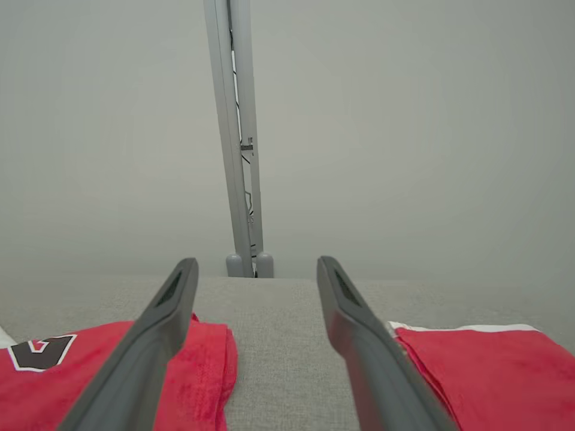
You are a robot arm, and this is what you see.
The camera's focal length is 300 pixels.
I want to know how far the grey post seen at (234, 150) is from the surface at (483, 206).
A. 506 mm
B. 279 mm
A
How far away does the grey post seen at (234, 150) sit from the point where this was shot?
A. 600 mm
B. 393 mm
A
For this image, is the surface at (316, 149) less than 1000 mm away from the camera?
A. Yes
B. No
A
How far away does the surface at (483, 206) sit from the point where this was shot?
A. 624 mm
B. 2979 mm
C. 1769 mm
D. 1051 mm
A
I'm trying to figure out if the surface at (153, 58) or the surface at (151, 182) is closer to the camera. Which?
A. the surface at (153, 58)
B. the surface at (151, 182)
A
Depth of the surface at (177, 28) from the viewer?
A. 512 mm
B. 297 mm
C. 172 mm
A
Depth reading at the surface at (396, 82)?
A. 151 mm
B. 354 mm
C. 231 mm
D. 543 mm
D
